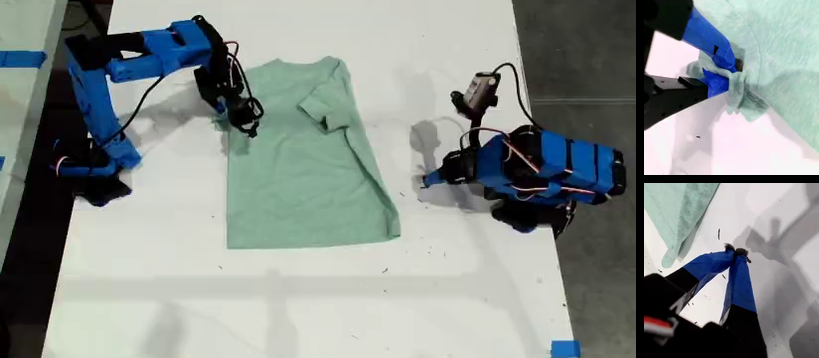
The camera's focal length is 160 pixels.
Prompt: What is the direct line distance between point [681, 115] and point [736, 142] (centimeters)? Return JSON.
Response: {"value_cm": 8.1}

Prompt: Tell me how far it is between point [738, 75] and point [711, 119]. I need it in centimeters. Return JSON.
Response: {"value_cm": 6.5}

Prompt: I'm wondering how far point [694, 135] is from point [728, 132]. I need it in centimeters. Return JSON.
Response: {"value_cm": 5.1}

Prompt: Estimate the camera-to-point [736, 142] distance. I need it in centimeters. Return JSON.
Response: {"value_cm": 13.8}

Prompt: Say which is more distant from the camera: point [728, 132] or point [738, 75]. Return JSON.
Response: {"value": "point [728, 132]"}

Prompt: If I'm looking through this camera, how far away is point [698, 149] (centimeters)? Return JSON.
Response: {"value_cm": 17.4}

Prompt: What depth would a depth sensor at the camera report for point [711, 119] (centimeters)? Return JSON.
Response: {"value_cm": 15.8}

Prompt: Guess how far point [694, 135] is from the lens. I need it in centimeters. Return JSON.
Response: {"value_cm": 17.6}

